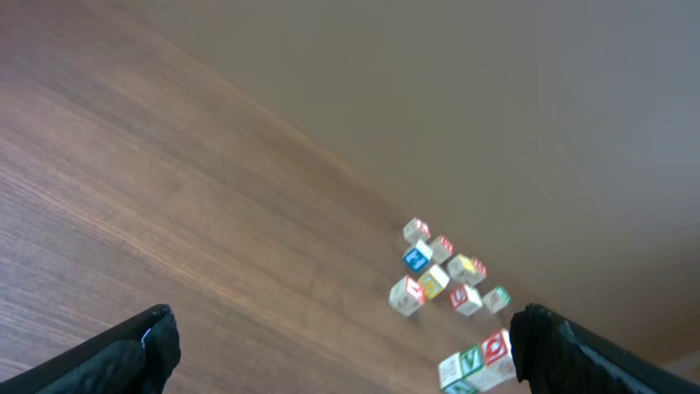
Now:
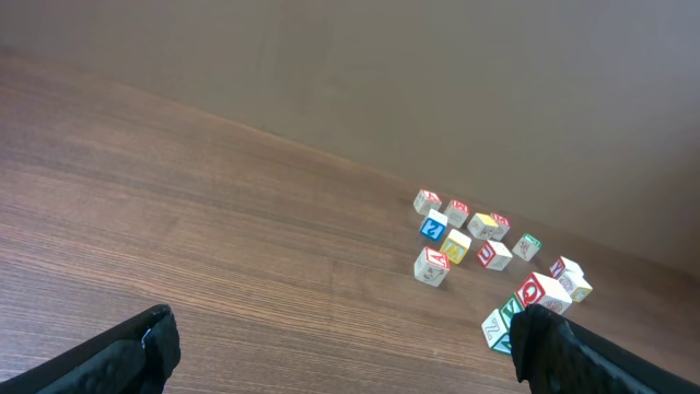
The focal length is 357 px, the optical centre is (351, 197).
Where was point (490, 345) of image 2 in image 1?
[442, 386]
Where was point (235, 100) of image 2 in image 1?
[262, 80]
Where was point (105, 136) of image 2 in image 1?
[129, 81]
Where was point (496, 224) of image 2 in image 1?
[473, 270]
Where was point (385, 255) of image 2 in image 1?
[366, 273]
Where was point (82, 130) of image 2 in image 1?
[108, 69]
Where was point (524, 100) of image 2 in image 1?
[532, 162]
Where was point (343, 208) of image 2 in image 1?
[338, 216]
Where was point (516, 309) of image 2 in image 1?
[476, 359]
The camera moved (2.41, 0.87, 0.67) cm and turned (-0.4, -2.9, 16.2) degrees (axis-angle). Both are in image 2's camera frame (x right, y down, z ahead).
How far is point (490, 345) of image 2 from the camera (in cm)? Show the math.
Match in image 1: (442, 386)
Lens distortion: small
Corrected for the turn = (442, 386) rotated by (0.4, 2.9, -16.2) degrees = (511, 350)
Shift in x = 511 - 490 = 21 px
Pixels from centre = 511 - 351 = 160 px
Depth = (focal length × move right - pixels from centre × move ahead) / shift = (357 × 2.41 - 160 × 0.67) / 21 = (860.37 - 107.2) / 21 = 753.17 / 21 = 35.9 cm
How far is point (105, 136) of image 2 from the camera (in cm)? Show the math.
Match in image 1: (129, 81)
Lens distortion: small
Corrected for the turn = (129, 81) rotated by (0.4, 2.9, -16.2) degrees = (130, 144)
Shift in x = 130 - 105 = 25 px
Pixels from centre = 130 - 351 = -221 px
Depth = (focal length × move right - pixels from centre × move ahead) / shift = (357 × 2.41 - (-221) × 0.67) / 25 = (860.37 - (-148.07)) / 25 = 1008.44 / 25 = 40.3 cm
